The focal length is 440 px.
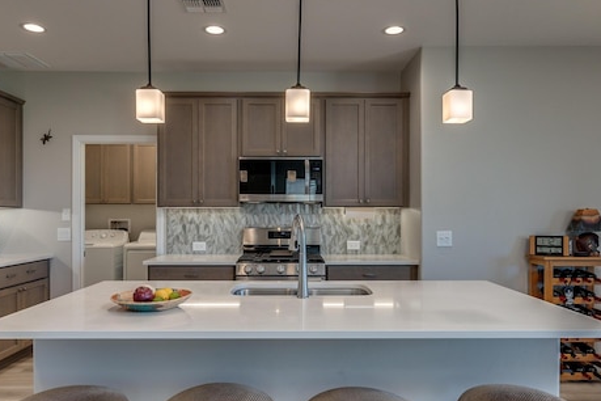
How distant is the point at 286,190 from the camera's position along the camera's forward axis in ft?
13.3

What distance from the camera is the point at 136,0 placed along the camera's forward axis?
290 centimetres

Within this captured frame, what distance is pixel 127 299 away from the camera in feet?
5.99

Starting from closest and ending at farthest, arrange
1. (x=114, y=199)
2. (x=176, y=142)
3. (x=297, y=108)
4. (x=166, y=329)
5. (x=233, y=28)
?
(x=166, y=329)
(x=297, y=108)
(x=233, y=28)
(x=176, y=142)
(x=114, y=199)

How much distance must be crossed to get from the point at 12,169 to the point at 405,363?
4.08 metres

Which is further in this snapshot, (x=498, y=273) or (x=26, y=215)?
(x=26, y=215)

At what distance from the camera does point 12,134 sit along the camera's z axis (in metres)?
4.22

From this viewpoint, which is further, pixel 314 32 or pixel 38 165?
pixel 38 165

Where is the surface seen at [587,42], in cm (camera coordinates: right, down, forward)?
(231, -127, 363)

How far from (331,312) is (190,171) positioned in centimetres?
267

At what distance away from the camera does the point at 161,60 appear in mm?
4067

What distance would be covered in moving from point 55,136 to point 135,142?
769 millimetres

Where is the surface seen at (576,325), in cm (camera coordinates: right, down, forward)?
(99, 45, 159)

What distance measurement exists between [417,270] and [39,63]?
152 inches

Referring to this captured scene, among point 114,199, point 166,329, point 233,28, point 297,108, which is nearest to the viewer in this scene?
point 166,329

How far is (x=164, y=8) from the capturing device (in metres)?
3.00

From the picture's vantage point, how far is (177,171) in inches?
161

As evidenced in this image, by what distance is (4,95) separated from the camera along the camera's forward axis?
405cm

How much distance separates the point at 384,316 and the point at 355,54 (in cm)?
277

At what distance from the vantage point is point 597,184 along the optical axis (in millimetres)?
3680

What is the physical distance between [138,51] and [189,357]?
115 inches

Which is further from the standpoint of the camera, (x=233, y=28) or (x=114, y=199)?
(x=114, y=199)

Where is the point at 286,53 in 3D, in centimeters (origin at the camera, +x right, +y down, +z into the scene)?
(-12, -126, 385)
